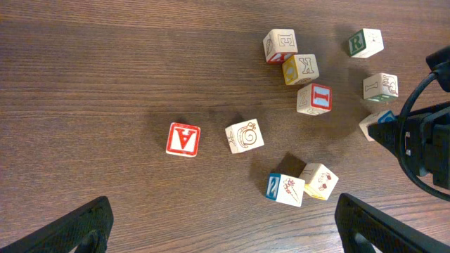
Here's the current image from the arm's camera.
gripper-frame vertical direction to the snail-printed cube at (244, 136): down
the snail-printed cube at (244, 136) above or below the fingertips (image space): above
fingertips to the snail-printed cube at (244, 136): 15 cm
